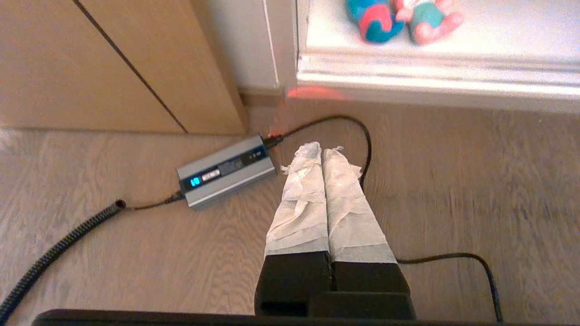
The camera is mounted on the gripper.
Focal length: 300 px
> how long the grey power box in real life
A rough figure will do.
Around 22 centimeters
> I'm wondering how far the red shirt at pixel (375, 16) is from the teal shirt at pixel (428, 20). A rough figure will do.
Around 13 centimeters
